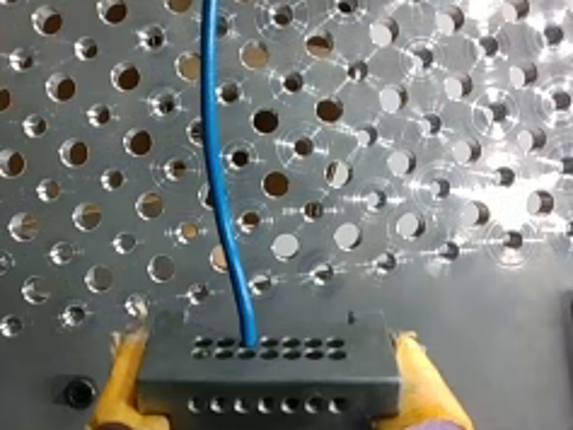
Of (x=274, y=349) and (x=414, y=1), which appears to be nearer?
(x=274, y=349)

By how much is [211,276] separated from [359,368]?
4.74 inches

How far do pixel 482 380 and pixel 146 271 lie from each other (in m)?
0.113

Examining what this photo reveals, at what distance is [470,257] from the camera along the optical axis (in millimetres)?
232

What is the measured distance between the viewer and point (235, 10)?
0.225 meters

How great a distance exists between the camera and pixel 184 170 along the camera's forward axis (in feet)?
0.747

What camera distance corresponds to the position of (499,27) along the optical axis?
22.9 centimetres

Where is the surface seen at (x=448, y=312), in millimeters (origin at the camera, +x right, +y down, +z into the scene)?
(51, 31, 232)

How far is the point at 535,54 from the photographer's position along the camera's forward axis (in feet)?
0.756

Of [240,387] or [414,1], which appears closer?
[240,387]

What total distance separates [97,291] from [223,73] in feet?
0.257

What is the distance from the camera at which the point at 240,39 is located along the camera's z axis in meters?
0.226

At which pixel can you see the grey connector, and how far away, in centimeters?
(267, 370), 11.2 centimeters

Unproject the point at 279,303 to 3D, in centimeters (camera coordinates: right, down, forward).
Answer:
(-0.2, 2.8, 22.9)

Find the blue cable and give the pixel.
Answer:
(213,143)

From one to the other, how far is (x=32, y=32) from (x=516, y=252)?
0.538ft

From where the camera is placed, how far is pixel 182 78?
0.739ft

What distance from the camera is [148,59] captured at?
0.736ft
